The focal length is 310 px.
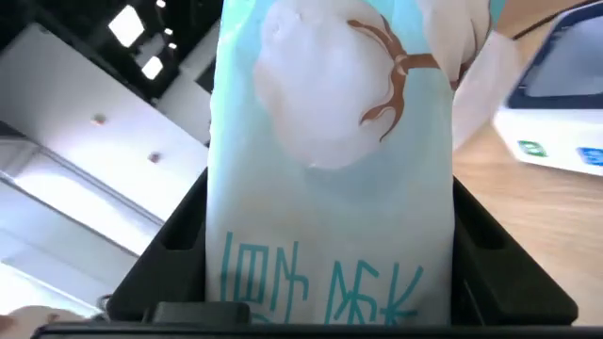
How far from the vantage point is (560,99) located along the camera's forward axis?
0.630ft

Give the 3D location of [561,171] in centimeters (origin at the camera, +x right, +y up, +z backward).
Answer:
(18.8, -0.3, -21.9)

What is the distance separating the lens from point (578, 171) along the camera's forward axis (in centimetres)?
20.7

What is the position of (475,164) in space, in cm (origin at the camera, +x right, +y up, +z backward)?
(16.6, 0.3, -29.0)

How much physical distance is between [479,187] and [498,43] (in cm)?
17.3

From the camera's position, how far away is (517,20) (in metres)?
0.40

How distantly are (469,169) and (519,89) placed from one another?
9.0 centimetres

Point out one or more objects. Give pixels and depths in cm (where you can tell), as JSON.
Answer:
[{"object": "scanner", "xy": [557, 104], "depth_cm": 19.2}, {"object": "pack", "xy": [330, 141]}]

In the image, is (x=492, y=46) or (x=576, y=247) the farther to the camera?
(x=492, y=46)

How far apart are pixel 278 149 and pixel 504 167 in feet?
0.83

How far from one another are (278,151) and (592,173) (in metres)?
0.23

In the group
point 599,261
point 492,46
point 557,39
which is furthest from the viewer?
point 492,46

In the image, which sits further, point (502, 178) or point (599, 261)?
point (502, 178)

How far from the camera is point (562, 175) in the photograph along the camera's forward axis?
0.708 feet

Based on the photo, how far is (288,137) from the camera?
82 millimetres

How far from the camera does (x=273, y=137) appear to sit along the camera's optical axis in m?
0.08

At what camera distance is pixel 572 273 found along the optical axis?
17.6 cm

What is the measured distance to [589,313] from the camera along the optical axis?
16.0cm
